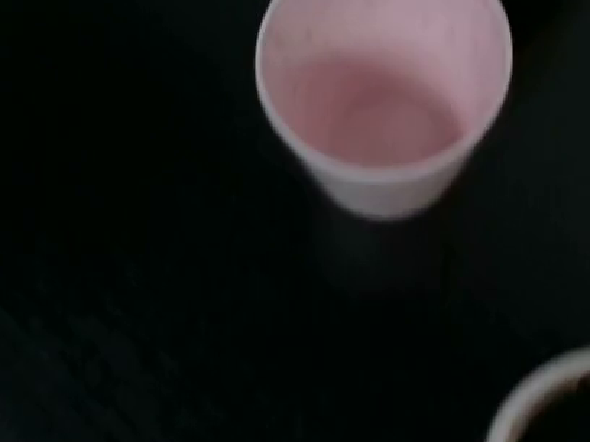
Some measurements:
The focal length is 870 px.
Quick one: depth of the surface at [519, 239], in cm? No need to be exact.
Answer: 35
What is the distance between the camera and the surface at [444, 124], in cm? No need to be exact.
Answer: 36
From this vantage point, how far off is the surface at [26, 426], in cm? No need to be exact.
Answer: 35
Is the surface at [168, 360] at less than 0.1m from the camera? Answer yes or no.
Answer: No
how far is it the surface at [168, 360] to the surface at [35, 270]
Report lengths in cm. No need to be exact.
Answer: 7
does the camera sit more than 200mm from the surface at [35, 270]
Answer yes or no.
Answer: Yes
